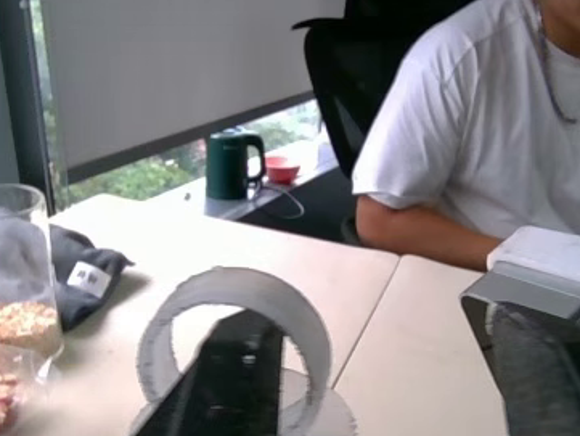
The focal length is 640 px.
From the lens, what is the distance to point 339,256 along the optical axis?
0.675 meters

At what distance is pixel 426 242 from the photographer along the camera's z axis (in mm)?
934

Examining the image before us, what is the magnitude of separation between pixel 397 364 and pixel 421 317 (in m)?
0.080

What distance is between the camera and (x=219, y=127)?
4.332 feet

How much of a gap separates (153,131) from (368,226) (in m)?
0.438

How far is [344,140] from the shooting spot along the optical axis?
48.40 inches

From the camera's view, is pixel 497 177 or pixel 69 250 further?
pixel 497 177

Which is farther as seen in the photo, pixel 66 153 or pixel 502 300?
pixel 66 153

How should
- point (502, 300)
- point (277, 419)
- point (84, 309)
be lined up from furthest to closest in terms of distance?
point (84, 309)
point (502, 300)
point (277, 419)

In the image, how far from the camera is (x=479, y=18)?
89.7cm

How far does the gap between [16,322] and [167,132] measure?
784 millimetres

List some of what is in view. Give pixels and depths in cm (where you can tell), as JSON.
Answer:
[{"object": "white plunger ring", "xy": [294, 320]}, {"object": "person", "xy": [567, 113], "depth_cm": 91.3}]

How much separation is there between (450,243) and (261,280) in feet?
2.797

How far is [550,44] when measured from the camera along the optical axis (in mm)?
891

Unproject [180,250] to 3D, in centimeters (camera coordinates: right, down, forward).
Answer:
(-11.1, 3.4, 66.5)

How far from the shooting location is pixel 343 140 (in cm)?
123.0

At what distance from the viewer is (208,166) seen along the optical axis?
1.541m

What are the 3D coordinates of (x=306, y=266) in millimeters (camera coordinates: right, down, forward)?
(17, 50, 650)
